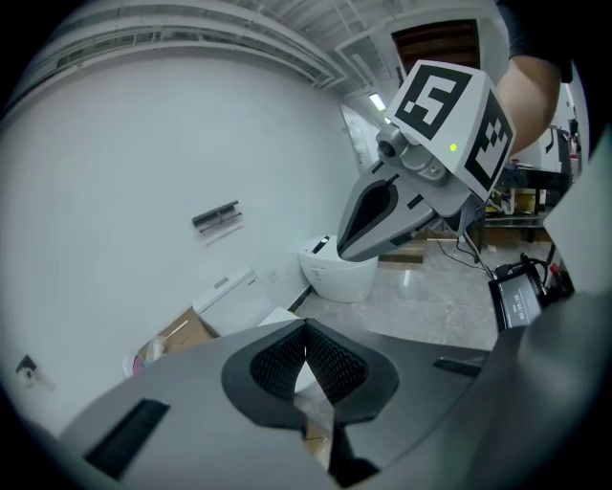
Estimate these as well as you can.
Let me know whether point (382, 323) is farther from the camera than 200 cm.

No.

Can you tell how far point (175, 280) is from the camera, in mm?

652

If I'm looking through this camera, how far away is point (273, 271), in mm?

1161

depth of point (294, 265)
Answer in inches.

52.5

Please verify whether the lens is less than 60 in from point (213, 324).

Yes.

